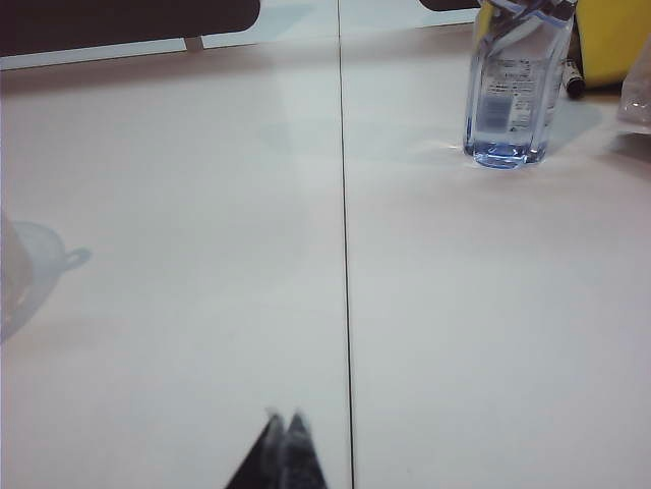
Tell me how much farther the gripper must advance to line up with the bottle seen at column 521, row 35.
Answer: 26.6 centimeters
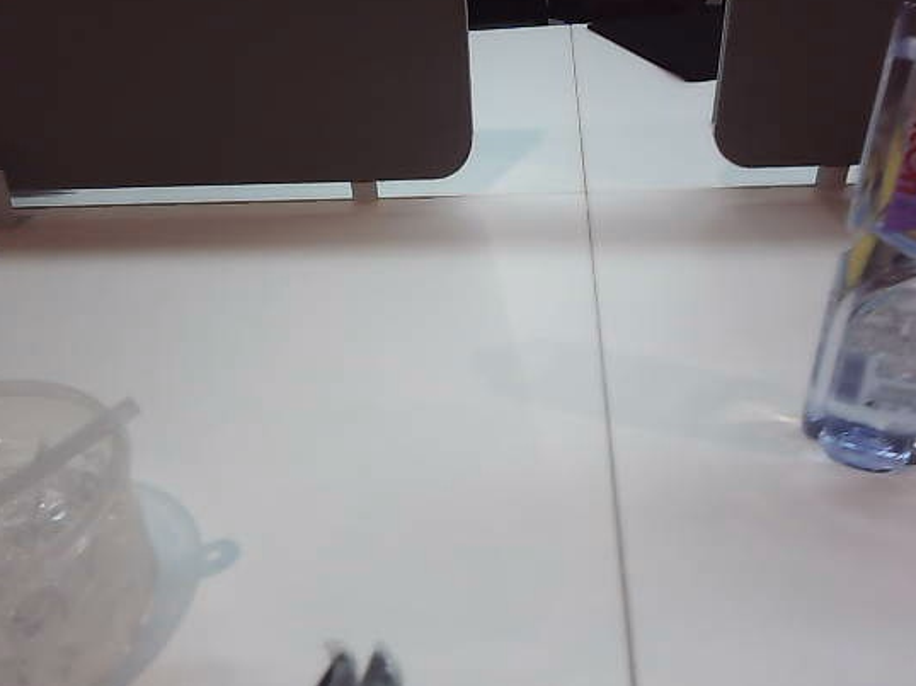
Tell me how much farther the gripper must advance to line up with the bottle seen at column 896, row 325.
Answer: 24.6 centimeters
